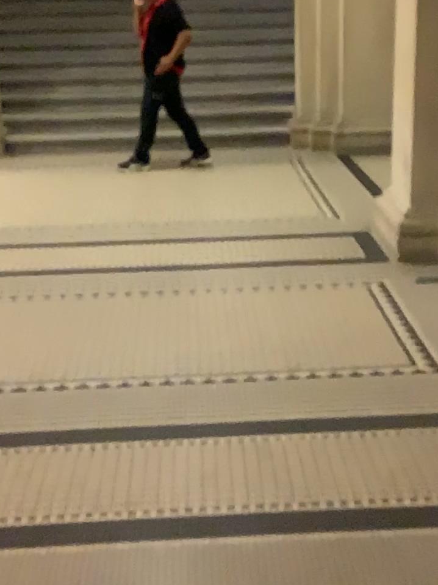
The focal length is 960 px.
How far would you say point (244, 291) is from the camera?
15.1 ft

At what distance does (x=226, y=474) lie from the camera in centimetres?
296

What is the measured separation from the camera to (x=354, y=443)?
314cm

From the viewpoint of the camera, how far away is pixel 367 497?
2799mm

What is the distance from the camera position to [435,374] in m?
3.60

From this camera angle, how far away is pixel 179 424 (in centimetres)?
330

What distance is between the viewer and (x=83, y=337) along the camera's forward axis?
4105mm

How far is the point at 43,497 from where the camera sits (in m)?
2.85

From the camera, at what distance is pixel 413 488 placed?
283cm
